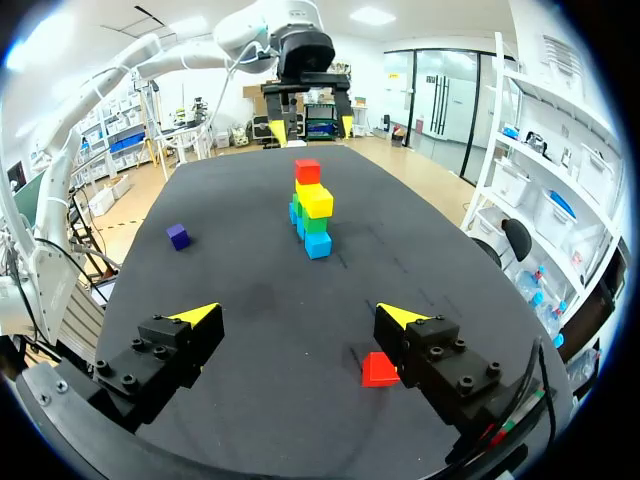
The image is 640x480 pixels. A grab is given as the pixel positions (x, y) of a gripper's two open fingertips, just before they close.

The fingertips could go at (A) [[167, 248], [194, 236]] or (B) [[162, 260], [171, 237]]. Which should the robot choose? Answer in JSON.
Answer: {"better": "A", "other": "slips"}

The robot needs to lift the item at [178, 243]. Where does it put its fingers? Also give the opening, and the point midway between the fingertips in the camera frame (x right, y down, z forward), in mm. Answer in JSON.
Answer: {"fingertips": [[165, 248], [193, 232]], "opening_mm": 60, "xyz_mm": [-223, 11, 323]}

